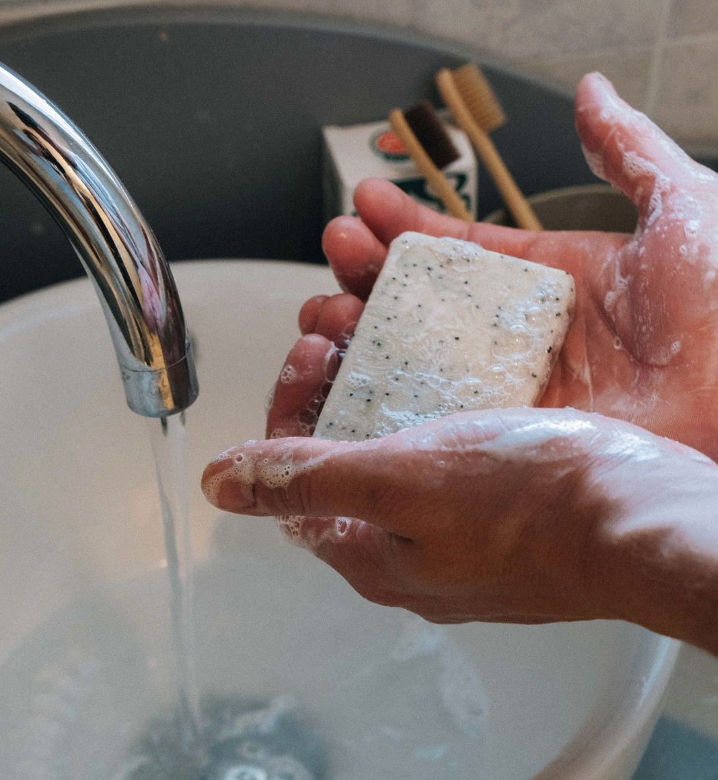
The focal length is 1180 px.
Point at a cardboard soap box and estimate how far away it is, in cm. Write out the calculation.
Position in the image: (389, 165)
Endpoints: (323, 162), (474, 173)
Apparent span = sqrt((474 - 323)^2 + (173 - 162)^2) = 151 px
True span: about 6.2 cm
Depth = focal length * true span / apparent span = 1180 * 6.2 / 151 = 48.5 cm
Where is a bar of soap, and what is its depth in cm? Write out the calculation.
Position in the image: (447, 338)
Endpoints: (316, 424), (569, 274)
Apparent span = sqrt((569 - 316)^2 + (424 - 274)^2) = 294 px
True span: about 9.2 cm
Depth = focal length * true span / apparent span = 1180 * 9.2 / 294 = 36.9 cm
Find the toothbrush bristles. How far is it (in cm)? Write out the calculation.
Position in the image: (479, 96)
Endpoints: (461, 66), (496, 128)
Apparent span = sqrt((496 - 461)^2 + (128 - 66)^2) = 71 px
True span: about 2.9 cm
Depth = focal length * true span / apparent span = 1180 * 2.9 / 71 = 48.2 cm
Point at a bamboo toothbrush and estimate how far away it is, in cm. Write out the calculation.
Position in the image: (479, 127)
Endpoints: (455, 71), (528, 228)
Apparent span = sqrt((528 - 455)^2 + (228 - 71)^2) = 173 px
True span: about 7.2 cm
Depth = focal length * true span / apparent span = 1180 * 7.2 / 173 = 49.1 cm
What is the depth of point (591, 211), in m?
0.518
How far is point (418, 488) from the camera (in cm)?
31.1
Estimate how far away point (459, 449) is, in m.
0.314
